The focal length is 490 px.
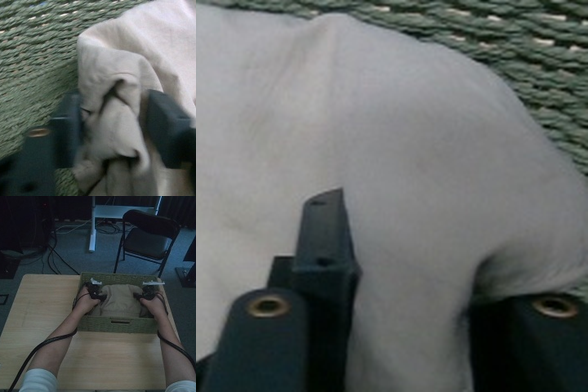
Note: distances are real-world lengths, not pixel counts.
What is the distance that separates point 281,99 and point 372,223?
66 millimetres

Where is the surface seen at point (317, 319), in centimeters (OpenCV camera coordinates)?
(-1.1, 1.9, 7.2)

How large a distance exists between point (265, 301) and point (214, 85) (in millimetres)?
92

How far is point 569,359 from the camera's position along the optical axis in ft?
0.20

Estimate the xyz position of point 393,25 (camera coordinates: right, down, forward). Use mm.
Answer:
(0, -57, 165)

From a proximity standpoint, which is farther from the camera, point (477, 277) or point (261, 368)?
point (477, 277)

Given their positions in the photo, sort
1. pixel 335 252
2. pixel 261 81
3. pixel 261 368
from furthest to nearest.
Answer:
1. pixel 261 81
2. pixel 335 252
3. pixel 261 368

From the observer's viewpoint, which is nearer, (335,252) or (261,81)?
(335,252)

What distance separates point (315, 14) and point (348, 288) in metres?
0.13

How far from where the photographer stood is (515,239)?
0.254ft

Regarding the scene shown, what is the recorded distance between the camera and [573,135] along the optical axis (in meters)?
0.18

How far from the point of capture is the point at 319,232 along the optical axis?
0.08 metres

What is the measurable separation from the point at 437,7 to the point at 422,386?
12.0 cm

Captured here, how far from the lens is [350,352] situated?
0.243 ft

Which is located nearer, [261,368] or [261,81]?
[261,368]

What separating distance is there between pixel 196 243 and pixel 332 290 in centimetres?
7.2

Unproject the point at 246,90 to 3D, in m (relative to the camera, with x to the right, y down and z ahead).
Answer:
(-0.042, -0.030, 0.136)

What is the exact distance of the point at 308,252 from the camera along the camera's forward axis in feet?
0.25

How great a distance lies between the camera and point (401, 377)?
0.07 metres

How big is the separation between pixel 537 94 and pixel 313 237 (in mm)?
114

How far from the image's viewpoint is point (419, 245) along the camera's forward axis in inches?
3.00

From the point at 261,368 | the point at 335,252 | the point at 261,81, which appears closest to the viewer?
the point at 261,368

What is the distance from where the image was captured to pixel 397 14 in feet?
0.53
